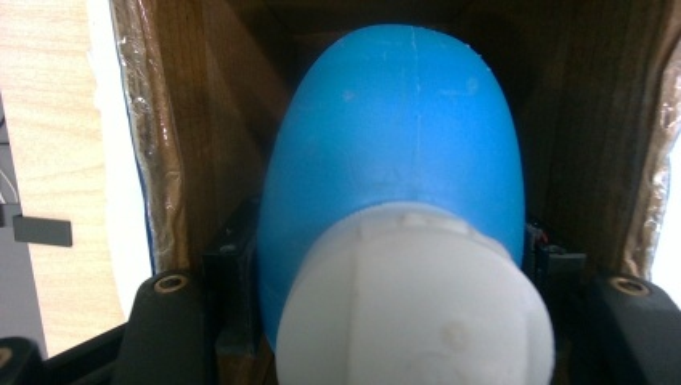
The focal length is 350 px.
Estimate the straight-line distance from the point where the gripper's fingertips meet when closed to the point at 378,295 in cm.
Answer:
6.2

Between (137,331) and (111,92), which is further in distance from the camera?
(111,92)

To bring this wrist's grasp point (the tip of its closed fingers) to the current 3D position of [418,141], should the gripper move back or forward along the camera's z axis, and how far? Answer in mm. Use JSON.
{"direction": "back", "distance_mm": 43}

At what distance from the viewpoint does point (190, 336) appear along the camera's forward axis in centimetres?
5.8

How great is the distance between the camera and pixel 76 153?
25.4 centimetres

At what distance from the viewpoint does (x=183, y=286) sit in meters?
0.07

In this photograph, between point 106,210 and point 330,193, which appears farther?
point 106,210

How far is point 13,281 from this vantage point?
0.28 meters

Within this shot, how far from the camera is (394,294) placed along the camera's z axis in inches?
2.04

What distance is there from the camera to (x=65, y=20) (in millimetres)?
233

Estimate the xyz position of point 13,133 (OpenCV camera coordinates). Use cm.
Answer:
(-24.0, -4.3, 25.4)

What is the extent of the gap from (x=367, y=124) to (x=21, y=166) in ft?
1.01

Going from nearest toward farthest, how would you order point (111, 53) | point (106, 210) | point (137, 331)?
1. point (137, 331)
2. point (111, 53)
3. point (106, 210)

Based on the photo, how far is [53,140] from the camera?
25.3 cm

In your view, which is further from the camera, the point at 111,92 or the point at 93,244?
the point at 93,244

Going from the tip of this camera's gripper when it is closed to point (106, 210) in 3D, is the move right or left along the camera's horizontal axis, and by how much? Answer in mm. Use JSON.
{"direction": "left", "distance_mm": 187}

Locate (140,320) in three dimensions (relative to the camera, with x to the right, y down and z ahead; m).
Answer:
(-0.035, 0.022, 0.061)

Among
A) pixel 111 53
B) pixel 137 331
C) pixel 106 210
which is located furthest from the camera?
pixel 106 210

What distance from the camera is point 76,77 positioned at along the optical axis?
241 millimetres

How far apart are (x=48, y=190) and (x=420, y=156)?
1.002 feet

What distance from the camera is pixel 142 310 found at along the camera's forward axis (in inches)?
2.47

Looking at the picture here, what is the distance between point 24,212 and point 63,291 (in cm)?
6.9

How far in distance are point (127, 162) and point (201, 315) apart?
8.92 inches

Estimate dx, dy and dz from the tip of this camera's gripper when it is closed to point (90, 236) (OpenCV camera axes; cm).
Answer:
(-20.4, 2.6, 15.5)

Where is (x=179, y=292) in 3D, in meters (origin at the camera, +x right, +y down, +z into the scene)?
(-0.031, 0.019, 0.067)

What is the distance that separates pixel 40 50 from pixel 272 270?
27.6 cm
